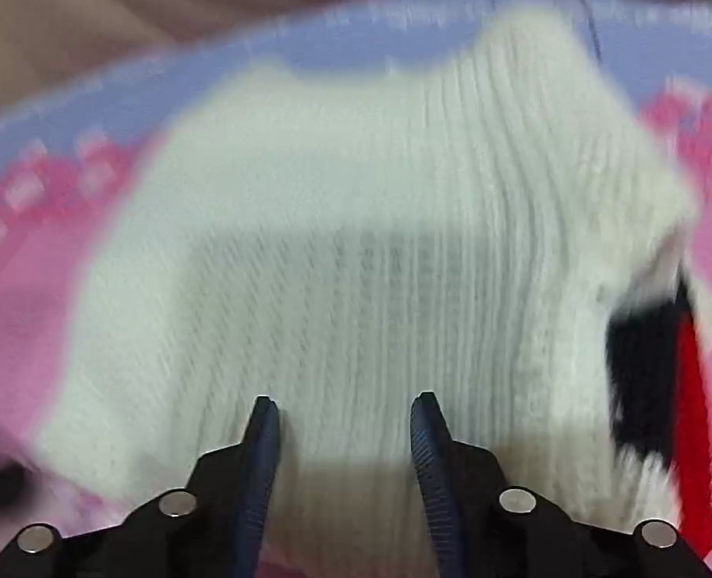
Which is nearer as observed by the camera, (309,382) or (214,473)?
(214,473)

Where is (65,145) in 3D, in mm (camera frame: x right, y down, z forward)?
(-277, -138, 385)

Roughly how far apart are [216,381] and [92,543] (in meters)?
0.069

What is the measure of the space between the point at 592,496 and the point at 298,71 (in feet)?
1.172

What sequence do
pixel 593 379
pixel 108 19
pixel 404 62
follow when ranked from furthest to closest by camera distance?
1. pixel 108 19
2. pixel 404 62
3. pixel 593 379

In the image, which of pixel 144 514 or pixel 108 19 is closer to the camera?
pixel 144 514

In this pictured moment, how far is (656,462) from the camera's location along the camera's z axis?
96 millimetres

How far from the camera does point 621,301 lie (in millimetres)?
110

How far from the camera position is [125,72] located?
0.448 metres

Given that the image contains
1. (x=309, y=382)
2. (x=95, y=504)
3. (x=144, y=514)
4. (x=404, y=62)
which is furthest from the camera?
(x=404, y=62)

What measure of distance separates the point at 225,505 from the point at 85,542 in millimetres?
27

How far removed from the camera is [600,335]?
107 millimetres

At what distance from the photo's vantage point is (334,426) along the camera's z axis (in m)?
0.121

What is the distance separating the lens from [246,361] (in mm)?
133

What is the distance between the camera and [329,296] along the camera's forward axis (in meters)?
0.137

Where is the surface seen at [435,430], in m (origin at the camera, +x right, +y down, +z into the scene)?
(0.017, 0.030, 0.099)

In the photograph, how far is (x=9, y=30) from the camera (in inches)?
20.06

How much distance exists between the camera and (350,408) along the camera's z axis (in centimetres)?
12.3

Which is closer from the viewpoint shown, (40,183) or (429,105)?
(429,105)

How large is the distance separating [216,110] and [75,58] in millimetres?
580

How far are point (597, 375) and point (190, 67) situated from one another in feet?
1.443

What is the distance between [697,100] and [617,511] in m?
0.288

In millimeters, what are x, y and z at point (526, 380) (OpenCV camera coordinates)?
(41, 22, 108)
